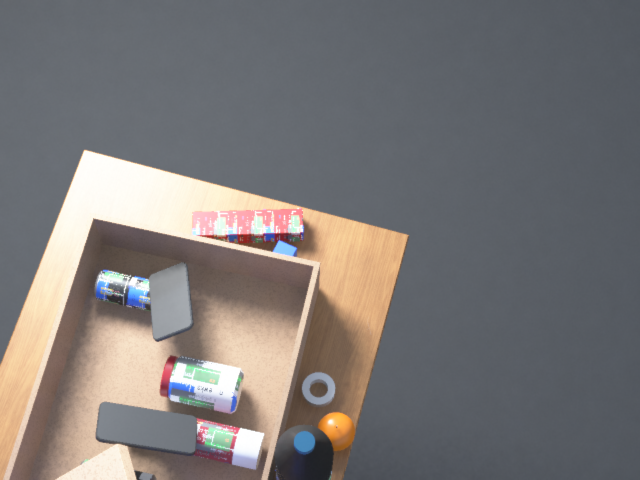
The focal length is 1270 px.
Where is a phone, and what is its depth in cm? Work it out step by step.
Pixel: (146, 428)
Opposite edges: (97, 421), (196, 436)
Span in the image = √((196 - 97)² + (436 - 421)²) = 100 px
Physical span ≈ 16.0 cm
Distance = focal length · physical span / span in the image = 1270 · 16.0 / 100 = 203.2 cm
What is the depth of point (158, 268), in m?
2.239
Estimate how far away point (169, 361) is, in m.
2.101
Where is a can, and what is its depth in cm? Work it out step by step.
Pixel: (123, 290)
Opposite edges: (95, 283), (149, 295)
Span in the image = √((149 - 95)² + (295 - 283)²) = 55 px
Physical span ≈ 9.5 cm
Distance = focal length · physical span / span in the image = 1270 · 9.5 / 55 = 219.4 cm
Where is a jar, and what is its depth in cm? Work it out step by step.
Pixel: (202, 383)
Opposite edges: (162, 374), (240, 392)
Span in the image = √((240 - 162)² + (392 - 374)²) = 80 px
Physical span ≈ 13.2 cm
Distance = focal length · physical span / span in the image = 1270 · 13.2 / 80 = 209.6 cm
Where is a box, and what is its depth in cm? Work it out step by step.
Pixel: (249, 225)
Opposite edges: (192, 228), (302, 224)
Span in the image = √((302 - 192)² + (228 - 224)²) = 110 px
Physical span ≈ 19.3 cm
Distance = focal length · physical span / span in the image = 1270 · 19.3 / 110 = 222.8 cm
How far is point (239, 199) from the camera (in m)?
2.295
